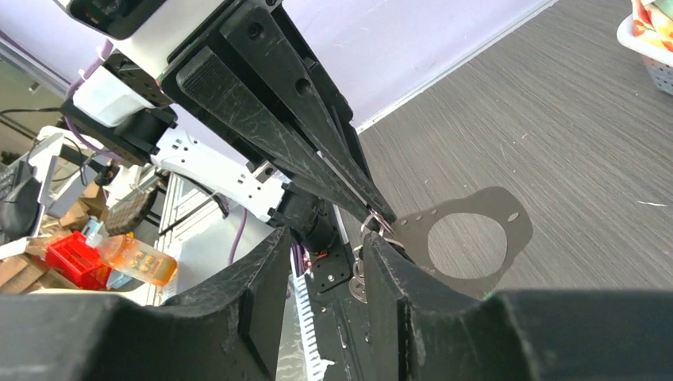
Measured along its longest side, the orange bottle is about 19 centimeters.
